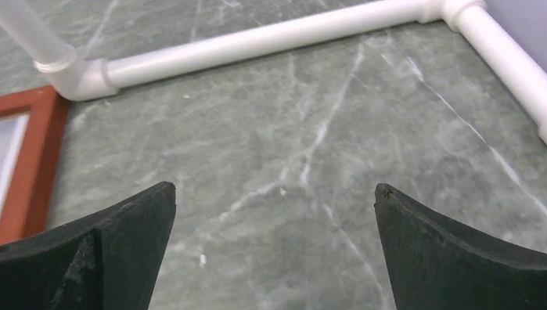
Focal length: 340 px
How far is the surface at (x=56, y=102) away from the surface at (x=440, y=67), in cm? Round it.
35 cm

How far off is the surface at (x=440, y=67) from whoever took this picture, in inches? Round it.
12 in

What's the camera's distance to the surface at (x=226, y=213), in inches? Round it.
10 in

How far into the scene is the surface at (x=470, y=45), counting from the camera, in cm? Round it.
30 cm

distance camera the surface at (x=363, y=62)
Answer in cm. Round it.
31 cm

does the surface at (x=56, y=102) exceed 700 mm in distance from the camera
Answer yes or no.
no

